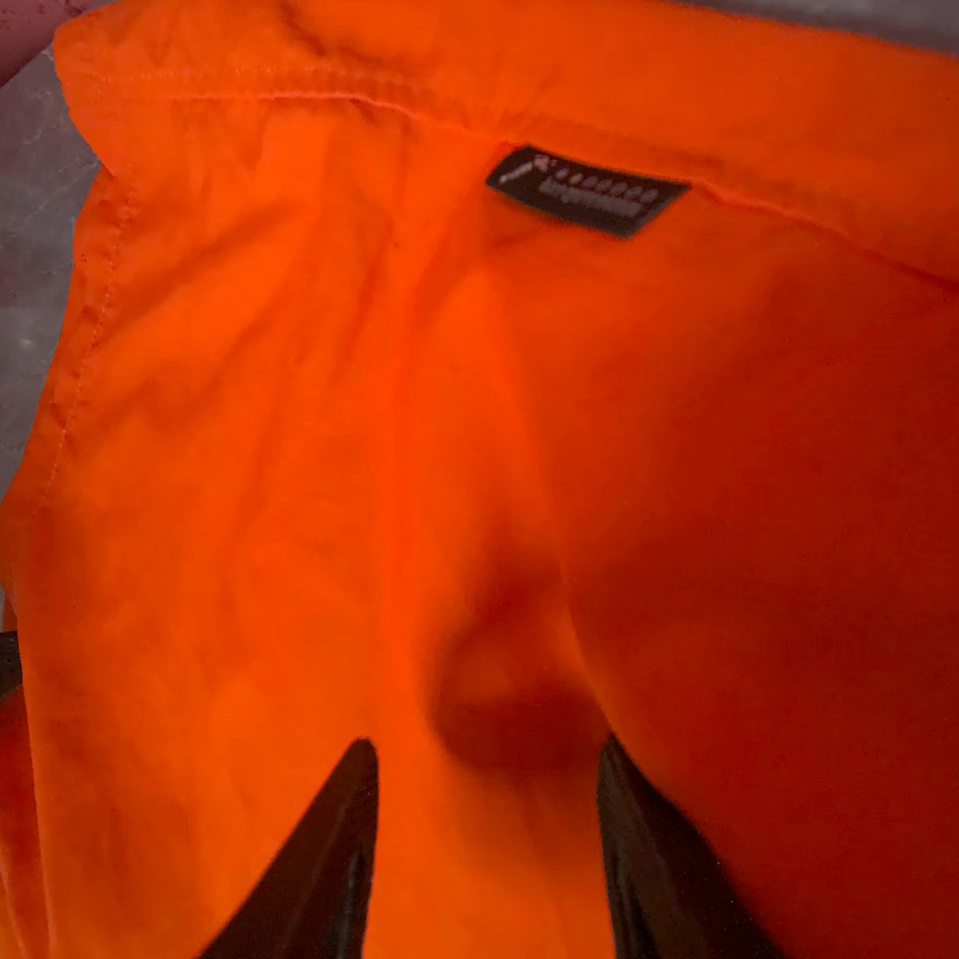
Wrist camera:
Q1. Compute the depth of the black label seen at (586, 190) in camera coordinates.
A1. 10.5 centimetres

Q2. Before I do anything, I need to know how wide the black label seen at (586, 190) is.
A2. 1.1 centimetres

